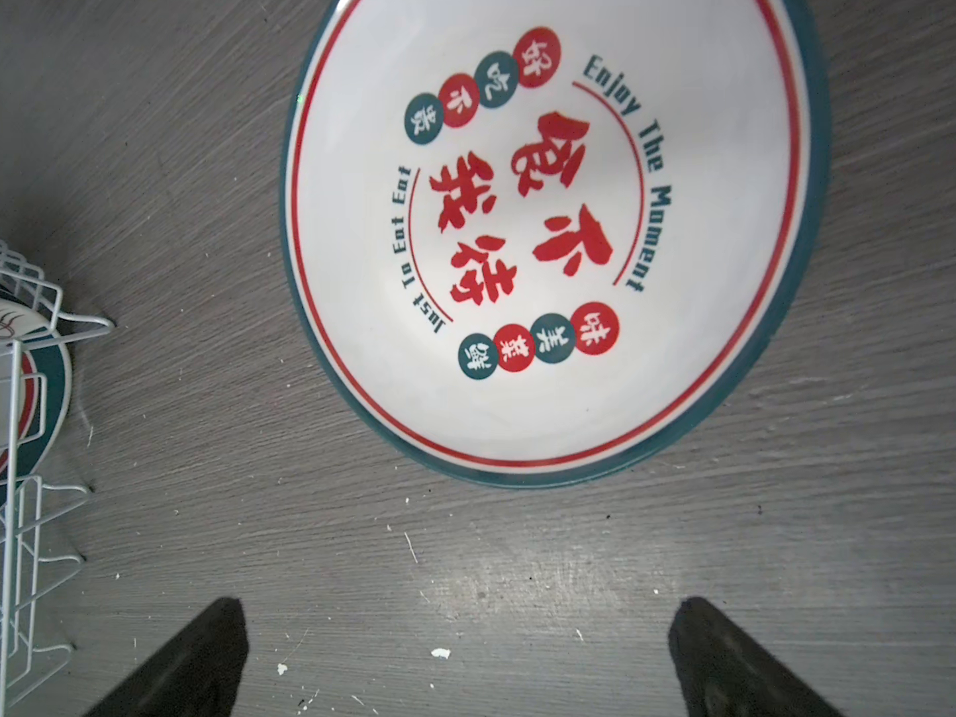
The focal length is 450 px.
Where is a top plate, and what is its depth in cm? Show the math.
Location: (559, 157)
Endpoints: (285, 225), (816, 225)
Size in the image = 816 - 285 = 531 px
Actual size ~ 20.0 cm
Depth = focal length * actual size / size in the image = 450 * 20.0 / 531 = 16.9 cm
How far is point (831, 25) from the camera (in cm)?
14.2
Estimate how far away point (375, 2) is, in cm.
17.1
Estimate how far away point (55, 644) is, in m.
0.46
